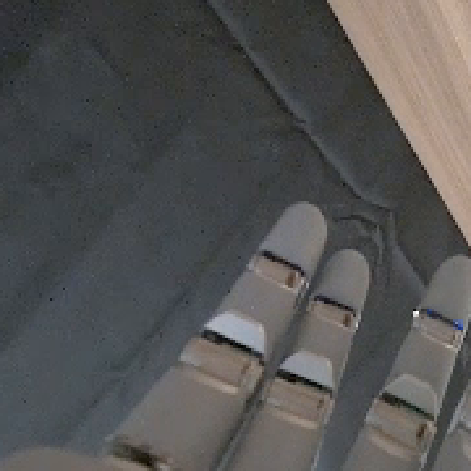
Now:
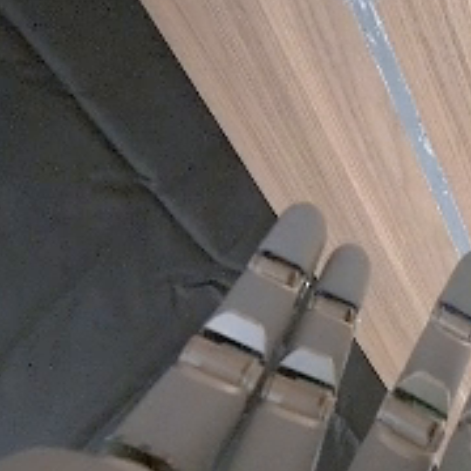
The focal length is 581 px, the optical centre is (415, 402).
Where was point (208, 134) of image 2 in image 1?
[355, 75]
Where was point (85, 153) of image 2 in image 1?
[253, 100]
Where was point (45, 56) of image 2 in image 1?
[222, 14]
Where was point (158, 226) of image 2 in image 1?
[312, 164]
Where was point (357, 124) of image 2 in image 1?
out of view
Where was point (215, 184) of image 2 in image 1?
[361, 122]
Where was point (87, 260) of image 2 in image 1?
[255, 197]
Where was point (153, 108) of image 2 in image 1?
[308, 54]
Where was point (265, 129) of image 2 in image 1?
[409, 66]
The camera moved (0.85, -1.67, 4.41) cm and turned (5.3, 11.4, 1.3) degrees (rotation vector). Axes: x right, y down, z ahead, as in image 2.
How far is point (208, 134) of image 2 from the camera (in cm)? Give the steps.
Match in image 1: (355, 75)
Lens distortion: small, but non-square pixels can throw off triangulation
Depth by eye ~ 52.5 cm
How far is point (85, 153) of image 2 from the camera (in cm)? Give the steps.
Match in image 1: (253, 100)
Lens distortion: small, but non-square pixels can throw off triangulation
Depth by eye ~ 46.9 cm
